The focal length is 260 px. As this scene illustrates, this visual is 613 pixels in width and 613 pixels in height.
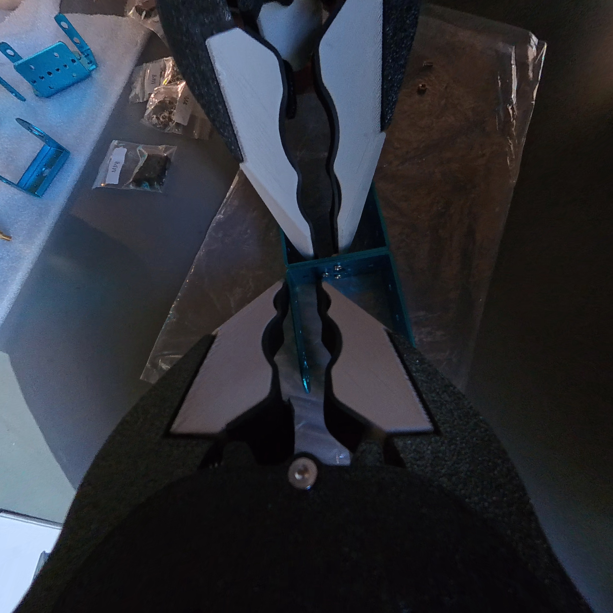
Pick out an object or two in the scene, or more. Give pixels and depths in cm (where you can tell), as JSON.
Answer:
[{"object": "small loose screw", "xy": [422, 87], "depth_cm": 18.2}, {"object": "clear plastic bag", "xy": [448, 199]}, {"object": "blue H-shaped metal bracket", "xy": [397, 289], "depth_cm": 12.9}, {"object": "white foam sheet", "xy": [19, 232], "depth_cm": 19.0}]

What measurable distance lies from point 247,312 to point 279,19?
4.71 inches

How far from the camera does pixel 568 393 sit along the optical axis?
0.428 ft

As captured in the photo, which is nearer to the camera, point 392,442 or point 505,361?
point 392,442

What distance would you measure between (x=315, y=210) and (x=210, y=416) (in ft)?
0.464

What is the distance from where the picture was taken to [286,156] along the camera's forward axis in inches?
4.45

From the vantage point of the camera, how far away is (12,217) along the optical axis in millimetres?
194

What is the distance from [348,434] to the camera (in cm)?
7.3

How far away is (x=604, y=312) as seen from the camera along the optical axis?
0.137m

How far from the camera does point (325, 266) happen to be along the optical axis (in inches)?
5.39

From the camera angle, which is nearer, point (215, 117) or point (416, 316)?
point (215, 117)

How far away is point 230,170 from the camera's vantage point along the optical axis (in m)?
0.185

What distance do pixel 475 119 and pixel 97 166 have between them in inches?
10.84

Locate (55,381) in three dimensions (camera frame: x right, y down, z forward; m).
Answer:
(-0.160, 0.047, 0.163)

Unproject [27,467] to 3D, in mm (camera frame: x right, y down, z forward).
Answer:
(-166, 96, 153)

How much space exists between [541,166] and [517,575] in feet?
0.683

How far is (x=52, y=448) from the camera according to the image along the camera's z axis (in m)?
0.154

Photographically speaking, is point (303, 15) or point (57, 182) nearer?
point (303, 15)
